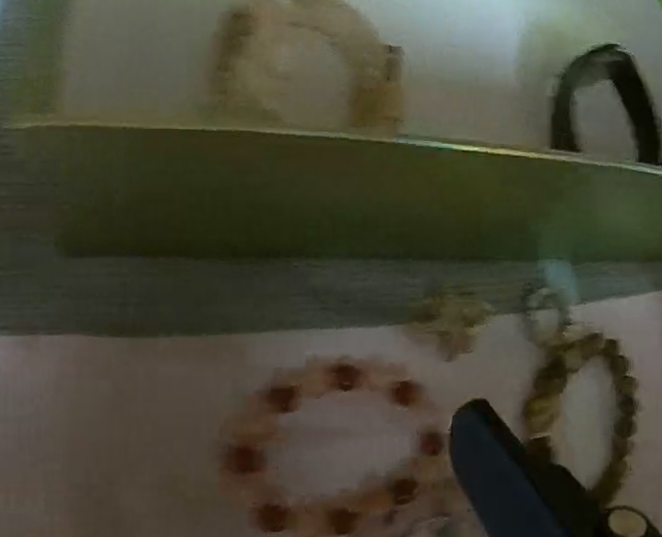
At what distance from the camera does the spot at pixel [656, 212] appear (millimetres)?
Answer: 162 millimetres
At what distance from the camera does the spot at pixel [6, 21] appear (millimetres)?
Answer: 162 millimetres
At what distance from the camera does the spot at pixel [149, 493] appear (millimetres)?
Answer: 134 millimetres
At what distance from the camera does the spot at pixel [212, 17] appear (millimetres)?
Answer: 185 millimetres
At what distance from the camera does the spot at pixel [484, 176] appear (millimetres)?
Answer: 125 millimetres
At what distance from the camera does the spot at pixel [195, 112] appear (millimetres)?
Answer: 172 millimetres
